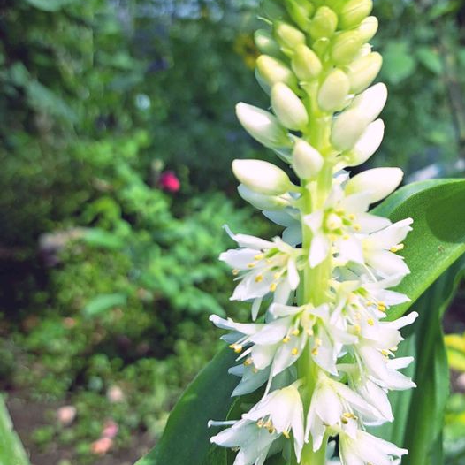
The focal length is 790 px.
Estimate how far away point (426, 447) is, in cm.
26.0
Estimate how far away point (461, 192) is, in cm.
23.1
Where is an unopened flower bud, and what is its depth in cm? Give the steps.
Position in the image: (358, 117)
Opposite edges: (334, 146), (384, 84)
Size in the image = √((384 − 334)² + (146 − 84)²) = 80 px
True size ≈ 2.0 cm
Distance from the camera = focal length × true size / size in the image = 790 × 2.0 / 80 = 19.8 cm
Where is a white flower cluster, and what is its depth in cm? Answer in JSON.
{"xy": [316, 280], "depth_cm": 20.1}
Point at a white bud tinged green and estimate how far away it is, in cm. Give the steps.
Position in the image: (261, 176)
Opposite edges: (232, 165), (290, 187)
Size in the image = √((290 − 232)² + (187 − 165)²) = 62 px
True size ≈ 1.5 cm
Distance from the camera = focal length × true size / size in the image = 790 × 1.5 / 62 = 19.1 cm
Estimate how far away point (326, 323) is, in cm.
19.1
